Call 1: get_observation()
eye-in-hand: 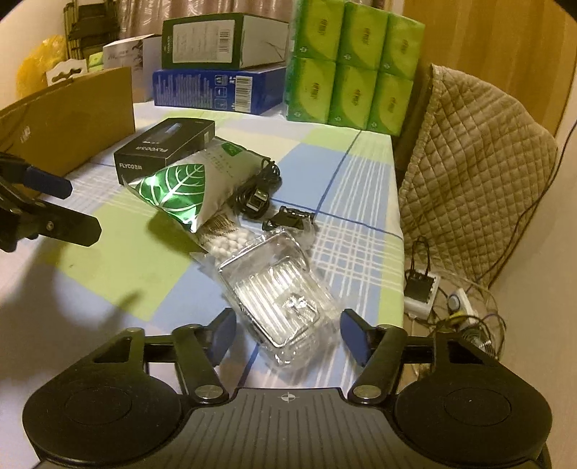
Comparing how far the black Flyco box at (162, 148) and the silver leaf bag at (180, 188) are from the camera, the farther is the black Flyco box.
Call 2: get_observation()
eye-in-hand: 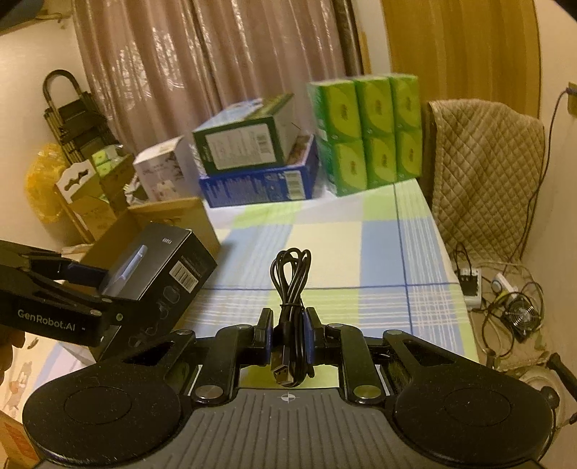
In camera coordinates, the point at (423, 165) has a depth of 65.3 centimetres.
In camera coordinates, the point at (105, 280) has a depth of 20.1 centimetres.
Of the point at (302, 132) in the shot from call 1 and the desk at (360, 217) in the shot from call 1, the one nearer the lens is the desk at (360, 217) in the shot from call 1.
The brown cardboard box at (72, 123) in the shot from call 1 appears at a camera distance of 26.0 centimetres.
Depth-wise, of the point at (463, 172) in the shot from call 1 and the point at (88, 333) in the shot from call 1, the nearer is the point at (88, 333) in the shot from call 1.
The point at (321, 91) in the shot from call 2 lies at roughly 46.8 centimetres from the camera.
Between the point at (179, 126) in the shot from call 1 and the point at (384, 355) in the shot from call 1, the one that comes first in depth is the point at (384, 355) in the shot from call 1.
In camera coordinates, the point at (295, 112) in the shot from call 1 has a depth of 46.8 centimetres.
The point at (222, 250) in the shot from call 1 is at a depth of 18.4 centimetres.
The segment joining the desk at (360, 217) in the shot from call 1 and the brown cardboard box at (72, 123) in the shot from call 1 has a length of 41.1 centimetres.
